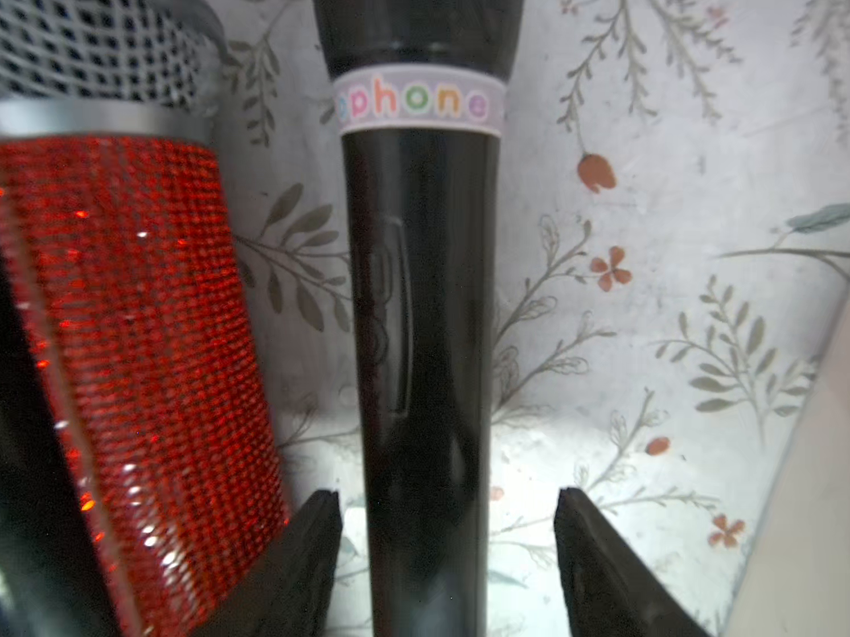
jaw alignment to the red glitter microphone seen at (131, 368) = Left: 63mm, then up: 42mm.
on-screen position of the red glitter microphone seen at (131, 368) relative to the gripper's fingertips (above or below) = Above.
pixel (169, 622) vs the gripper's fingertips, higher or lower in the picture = Lower.
